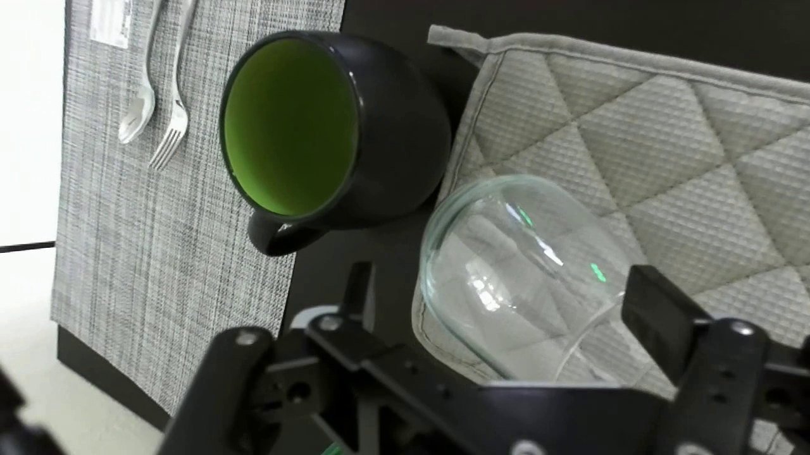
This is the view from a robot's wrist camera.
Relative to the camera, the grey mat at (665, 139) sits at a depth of 23 centimetres.
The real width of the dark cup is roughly 11 centimetres.
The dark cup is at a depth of 21 centimetres.
